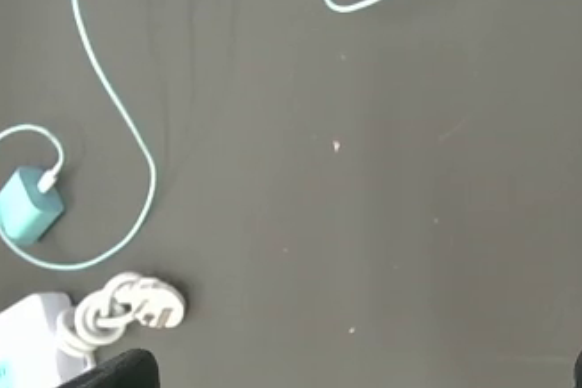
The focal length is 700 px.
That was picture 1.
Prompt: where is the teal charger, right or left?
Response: left

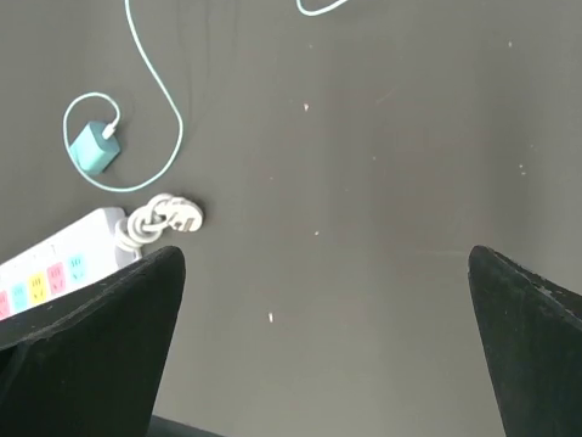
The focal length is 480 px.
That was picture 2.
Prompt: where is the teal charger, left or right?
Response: left

